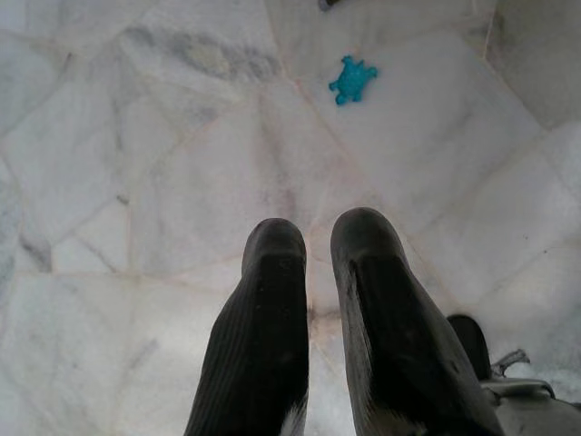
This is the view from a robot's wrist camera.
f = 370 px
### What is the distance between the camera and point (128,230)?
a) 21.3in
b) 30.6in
b

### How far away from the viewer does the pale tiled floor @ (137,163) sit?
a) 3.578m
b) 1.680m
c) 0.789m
c

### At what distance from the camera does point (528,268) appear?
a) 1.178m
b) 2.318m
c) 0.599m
c

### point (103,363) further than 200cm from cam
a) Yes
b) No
b

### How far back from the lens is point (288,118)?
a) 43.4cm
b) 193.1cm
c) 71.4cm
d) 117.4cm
c

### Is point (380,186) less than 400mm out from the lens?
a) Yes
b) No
b

